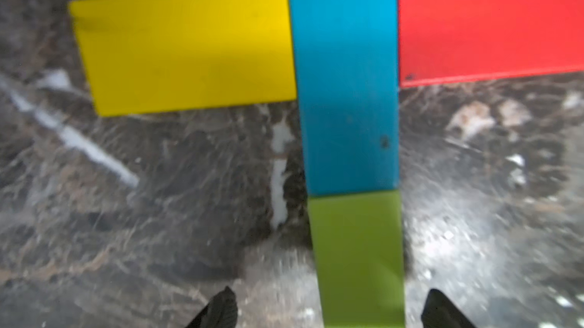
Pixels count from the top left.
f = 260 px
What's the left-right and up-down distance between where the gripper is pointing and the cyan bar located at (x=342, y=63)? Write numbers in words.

right: zero centimetres and up: eight centimetres

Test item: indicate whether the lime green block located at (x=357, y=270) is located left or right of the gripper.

right

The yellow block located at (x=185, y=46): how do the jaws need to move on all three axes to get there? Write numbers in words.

left: four centimetres, up: eight centimetres and forward: two centimetres

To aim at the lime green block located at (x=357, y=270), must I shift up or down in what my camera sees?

up

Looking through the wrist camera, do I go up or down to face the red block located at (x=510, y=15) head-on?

up

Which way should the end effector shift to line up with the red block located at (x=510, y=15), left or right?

right

